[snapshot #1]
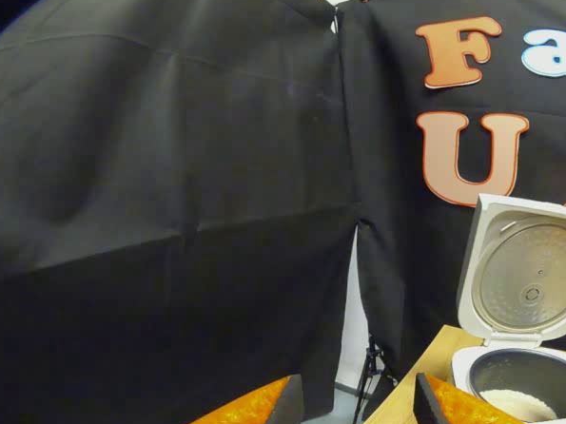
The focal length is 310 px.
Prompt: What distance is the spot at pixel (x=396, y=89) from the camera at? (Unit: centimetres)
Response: 93.5 centimetres

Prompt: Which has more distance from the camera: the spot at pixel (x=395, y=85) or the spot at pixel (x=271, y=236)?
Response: the spot at pixel (x=395, y=85)

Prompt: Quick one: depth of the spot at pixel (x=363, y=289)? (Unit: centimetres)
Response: 102.7 centimetres

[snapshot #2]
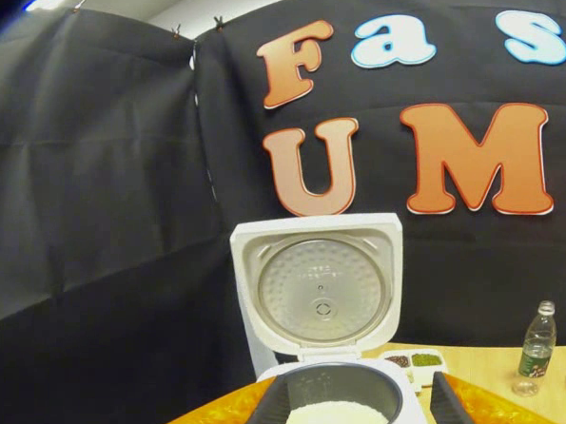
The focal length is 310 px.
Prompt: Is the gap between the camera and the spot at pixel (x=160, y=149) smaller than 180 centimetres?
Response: yes

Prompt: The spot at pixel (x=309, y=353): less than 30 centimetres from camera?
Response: no

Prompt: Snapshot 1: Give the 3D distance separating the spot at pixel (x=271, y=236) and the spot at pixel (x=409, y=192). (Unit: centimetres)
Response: 51.2 centimetres

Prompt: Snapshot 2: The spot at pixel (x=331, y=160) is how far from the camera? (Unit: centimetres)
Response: 84.7 centimetres

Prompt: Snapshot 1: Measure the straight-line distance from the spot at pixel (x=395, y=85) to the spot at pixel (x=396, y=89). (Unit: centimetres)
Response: 1.7 centimetres

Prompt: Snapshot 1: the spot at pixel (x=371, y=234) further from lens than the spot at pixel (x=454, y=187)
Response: yes

